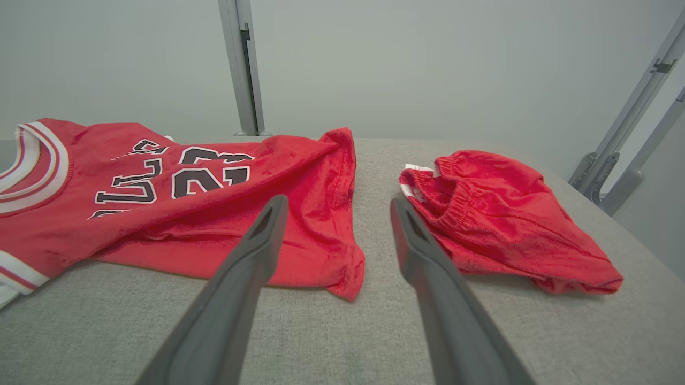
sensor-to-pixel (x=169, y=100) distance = 26.0 in.
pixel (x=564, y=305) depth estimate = 8.0 in.
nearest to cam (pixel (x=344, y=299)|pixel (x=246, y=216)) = Pixel (x=344, y=299).
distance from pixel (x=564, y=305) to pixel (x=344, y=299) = 7.0 in.
